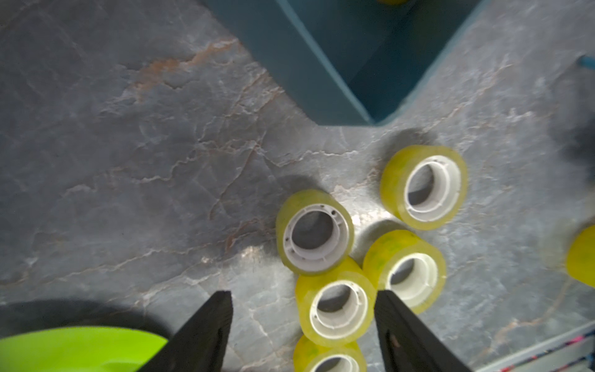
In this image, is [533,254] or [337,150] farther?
[533,254]

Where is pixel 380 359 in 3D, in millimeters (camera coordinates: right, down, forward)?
(61, 127, 160)

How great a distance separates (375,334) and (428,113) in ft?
0.486

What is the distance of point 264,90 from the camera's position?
107mm

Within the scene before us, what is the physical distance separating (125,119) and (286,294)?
126 millimetres

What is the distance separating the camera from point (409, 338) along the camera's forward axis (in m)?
0.067

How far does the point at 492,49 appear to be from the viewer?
12.3 centimetres

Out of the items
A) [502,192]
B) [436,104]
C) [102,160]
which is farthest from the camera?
[502,192]

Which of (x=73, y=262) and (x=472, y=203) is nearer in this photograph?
(x=73, y=262)

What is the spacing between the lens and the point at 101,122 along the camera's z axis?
98 millimetres

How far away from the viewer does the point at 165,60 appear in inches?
3.82

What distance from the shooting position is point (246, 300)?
130 millimetres

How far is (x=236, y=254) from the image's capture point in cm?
12.3

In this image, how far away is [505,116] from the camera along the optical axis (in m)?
0.134

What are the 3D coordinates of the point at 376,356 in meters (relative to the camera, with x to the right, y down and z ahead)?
(0.058, 0.124, 0.159)

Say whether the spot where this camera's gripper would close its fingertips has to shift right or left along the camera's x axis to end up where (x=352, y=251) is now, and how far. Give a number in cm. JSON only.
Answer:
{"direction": "right", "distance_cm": 3.4}

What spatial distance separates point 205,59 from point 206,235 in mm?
85

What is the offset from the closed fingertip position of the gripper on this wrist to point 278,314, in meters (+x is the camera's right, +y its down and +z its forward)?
(-0.014, 0.030, 0.041)

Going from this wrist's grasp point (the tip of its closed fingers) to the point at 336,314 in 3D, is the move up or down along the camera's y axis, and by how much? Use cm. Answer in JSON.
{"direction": "down", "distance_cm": 3.1}

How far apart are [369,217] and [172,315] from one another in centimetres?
13.1

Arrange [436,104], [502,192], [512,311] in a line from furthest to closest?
1. [512,311]
2. [502,192]
3. [436,104]

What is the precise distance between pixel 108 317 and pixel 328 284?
0.125m

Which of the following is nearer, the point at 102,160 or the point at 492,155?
the point at 102,160

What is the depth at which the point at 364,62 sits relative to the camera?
111mm

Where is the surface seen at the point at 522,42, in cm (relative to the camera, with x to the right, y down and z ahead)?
(13.4, -8.0, 12.6)

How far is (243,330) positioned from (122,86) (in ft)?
0.470

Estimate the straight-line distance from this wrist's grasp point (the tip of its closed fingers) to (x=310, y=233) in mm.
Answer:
40
